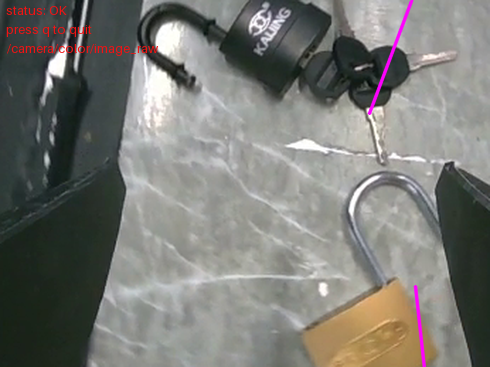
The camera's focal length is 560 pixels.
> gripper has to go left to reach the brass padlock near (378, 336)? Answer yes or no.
no
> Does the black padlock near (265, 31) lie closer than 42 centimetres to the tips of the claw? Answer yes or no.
yes
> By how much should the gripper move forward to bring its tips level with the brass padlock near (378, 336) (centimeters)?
2.5
